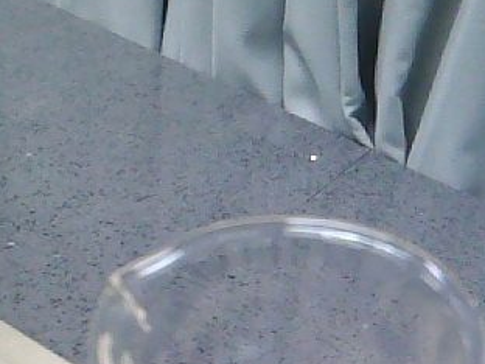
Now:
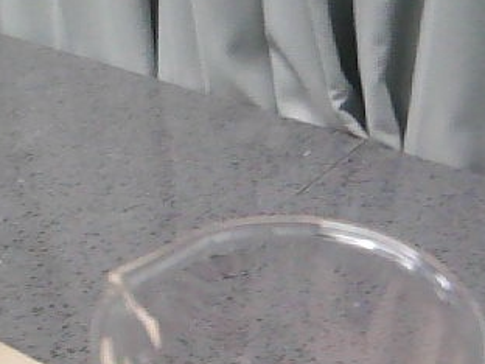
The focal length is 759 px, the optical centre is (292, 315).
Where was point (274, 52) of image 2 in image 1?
[289, 47]
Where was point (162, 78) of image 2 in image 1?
[167, 55]
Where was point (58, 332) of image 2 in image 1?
[78, 327]
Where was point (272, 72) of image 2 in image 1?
[284, 67]
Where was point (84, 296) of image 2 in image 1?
[102, 290]
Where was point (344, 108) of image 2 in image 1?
[355, 115]
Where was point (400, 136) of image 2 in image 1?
[405, 150]
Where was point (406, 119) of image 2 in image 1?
[414, 135]
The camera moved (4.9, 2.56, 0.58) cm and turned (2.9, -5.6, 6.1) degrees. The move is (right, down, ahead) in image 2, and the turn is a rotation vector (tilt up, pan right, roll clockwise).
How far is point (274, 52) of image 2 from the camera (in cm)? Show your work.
In image 1: (289, 47)
Lens distortion: small
Corrected for the turn = (289, 47) rotated by (-2.9, 5.6, -6.1) degrees = (337, 87)
Parallax in x = 337 - 274 = 63 px
Pixels from centre = 337 - 292 = 45 px
Depth = (focal length · move right - pixels from centre · move ahead) / parallax = (759 · 4.9 - 45 · 0.58) / 63 = (3719.1 - 26.1) / 63 = 3693 / 63 = 58.6 cm
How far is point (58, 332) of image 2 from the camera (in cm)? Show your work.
In image 1: (78, 327)
Lens distortion: small
Corrected for the turn = (78, 327) rotated by (-2.9, 5.6, -6.1) degrees = (160, 383)
Parallax in x = 160 - 58 = 102 px
Pixels from centre = 160 - 292 = -132 px
Depth = (focal length · move right - pixels from centre · move ahead) / parallax = (759 · 4.9 - (-132) · 0.58) / 102 = (3719.1 - (-76.56)) / 102 = 3795.66 / 102 = 37.2 cm
